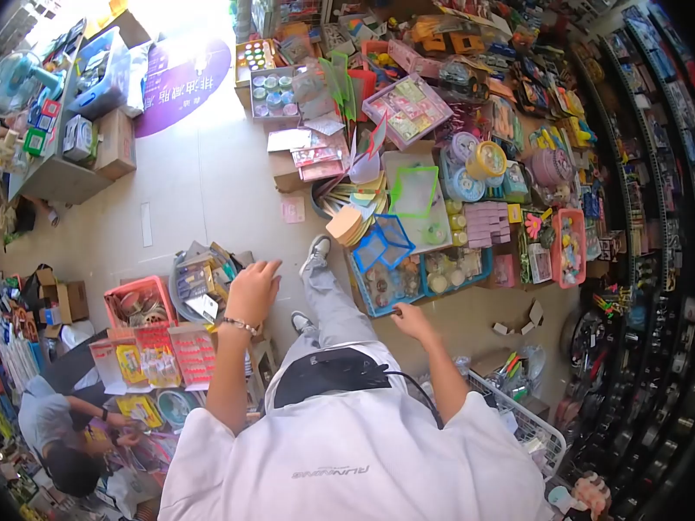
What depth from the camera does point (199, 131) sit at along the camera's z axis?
127.5 centimetres

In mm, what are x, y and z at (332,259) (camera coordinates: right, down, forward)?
(-79, -7, 1436)

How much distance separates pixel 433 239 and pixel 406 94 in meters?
0.59

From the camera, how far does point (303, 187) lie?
1401 millimetres

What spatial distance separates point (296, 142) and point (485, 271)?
46.45 inches

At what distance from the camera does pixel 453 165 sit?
1.00 meters

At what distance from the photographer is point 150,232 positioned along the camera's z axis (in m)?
1.27

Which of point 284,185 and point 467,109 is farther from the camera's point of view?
point 284,185

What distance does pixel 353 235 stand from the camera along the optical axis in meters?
1.05

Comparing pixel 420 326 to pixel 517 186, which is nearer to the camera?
pixel 420 326

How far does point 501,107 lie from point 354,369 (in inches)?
53.09

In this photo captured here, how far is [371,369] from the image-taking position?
1.680ft

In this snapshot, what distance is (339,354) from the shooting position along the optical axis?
53.2 cm

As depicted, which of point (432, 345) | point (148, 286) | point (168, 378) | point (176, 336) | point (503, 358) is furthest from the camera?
point (503, 358)

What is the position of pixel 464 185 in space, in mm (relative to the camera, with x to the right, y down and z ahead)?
(435, -273, 896)

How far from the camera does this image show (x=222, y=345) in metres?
0.39

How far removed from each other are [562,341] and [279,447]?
2643mm

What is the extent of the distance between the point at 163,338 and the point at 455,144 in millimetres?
1423

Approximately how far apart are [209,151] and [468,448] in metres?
1.65

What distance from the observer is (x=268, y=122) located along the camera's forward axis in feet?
3.55

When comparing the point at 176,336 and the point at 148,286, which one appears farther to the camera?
the point at 148,286

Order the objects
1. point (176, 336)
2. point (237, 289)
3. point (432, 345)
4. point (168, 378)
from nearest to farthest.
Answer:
point (237, 289)
point (432, 345)
point (168, 378)
point (176, 336)

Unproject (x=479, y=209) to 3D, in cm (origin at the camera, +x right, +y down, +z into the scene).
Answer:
(57.8, -22.1, 105.7)
